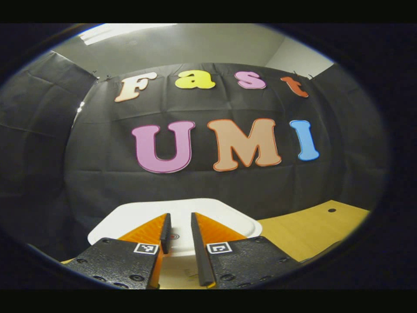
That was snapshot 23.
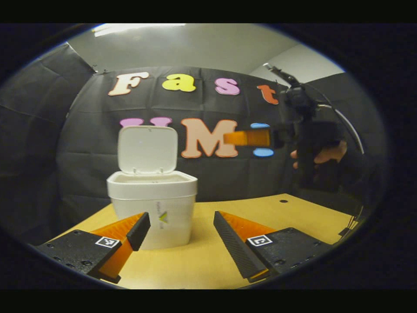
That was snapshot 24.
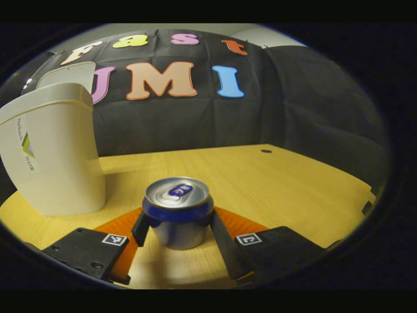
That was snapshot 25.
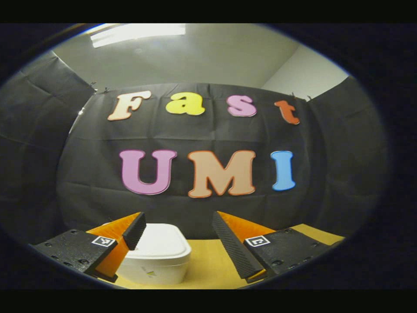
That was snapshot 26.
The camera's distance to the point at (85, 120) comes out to 62.8 cm.
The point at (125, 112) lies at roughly 72.2 cm from the camera.
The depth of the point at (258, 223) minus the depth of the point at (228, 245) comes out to 57.6 cm.
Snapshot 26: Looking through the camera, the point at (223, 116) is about 78.9 cm away.
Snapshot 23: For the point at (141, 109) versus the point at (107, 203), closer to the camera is the point at (107, 203).
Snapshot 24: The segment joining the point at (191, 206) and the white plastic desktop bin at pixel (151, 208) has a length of 9.9 cm.
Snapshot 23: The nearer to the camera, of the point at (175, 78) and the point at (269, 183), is the point at (269, 183).
